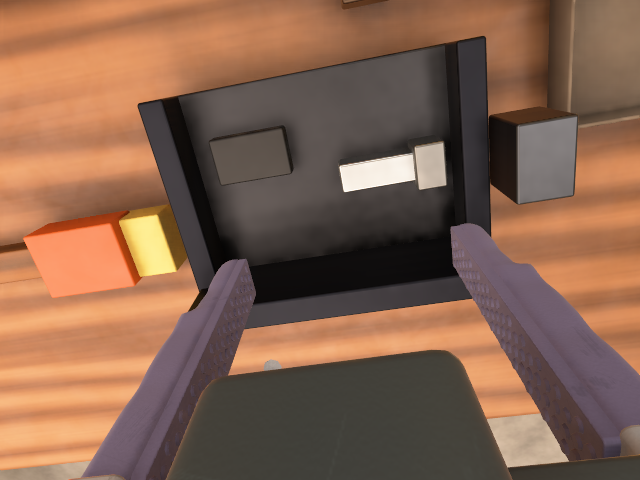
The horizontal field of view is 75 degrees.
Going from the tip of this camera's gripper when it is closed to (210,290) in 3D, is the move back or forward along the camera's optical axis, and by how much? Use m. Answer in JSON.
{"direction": "back", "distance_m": 0.020}

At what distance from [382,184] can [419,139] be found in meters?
0.041

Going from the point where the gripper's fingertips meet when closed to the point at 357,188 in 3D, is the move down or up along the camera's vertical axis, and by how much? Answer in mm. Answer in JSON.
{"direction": "up", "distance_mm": 45}

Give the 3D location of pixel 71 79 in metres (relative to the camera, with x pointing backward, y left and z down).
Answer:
(-0.339, 0.202, -0.130)

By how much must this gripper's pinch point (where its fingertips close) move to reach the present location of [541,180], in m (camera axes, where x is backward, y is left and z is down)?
(-0.084, -0.122, -0.045)

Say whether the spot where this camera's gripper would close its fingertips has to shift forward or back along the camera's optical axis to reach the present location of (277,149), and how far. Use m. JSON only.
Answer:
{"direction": "forward", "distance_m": 0.129}

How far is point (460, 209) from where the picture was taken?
30.6cm

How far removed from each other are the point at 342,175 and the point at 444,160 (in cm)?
7.0

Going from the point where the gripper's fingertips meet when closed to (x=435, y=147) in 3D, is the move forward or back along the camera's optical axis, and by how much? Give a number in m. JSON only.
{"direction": "forward", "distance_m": 0.111}

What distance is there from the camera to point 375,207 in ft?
1.068

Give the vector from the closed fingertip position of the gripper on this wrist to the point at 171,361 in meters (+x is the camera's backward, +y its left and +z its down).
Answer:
(0.058, 0.051, 0.024)

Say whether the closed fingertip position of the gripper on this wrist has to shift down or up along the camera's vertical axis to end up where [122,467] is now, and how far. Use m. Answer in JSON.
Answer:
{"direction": "down", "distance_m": 0.035}

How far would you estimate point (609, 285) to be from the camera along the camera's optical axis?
394 mm

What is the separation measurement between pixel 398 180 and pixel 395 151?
0.022 meters

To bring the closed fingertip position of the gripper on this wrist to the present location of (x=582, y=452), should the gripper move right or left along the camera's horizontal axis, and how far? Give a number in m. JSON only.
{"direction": "right", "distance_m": 0.037}

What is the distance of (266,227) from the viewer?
335mm

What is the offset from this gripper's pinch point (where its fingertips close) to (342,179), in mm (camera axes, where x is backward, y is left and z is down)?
(-129, -4, -51)

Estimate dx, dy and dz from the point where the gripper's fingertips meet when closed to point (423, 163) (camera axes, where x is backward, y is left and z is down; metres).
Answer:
(-0.115, -0.058, -0.060)

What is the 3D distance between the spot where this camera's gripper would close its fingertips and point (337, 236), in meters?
0.168

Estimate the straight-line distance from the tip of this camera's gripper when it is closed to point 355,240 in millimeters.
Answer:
170
